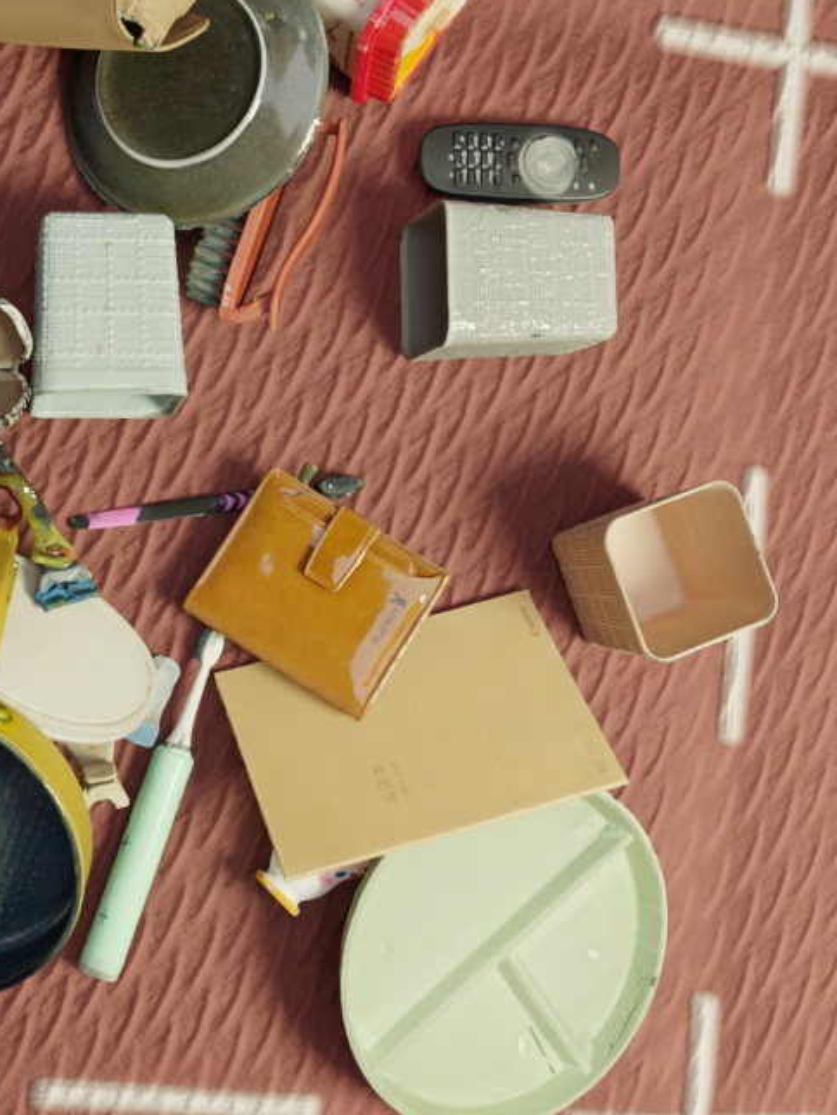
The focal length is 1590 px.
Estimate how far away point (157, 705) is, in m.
0.965
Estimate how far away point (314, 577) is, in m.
0.948
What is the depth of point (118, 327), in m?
0.909
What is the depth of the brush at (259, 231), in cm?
98.4
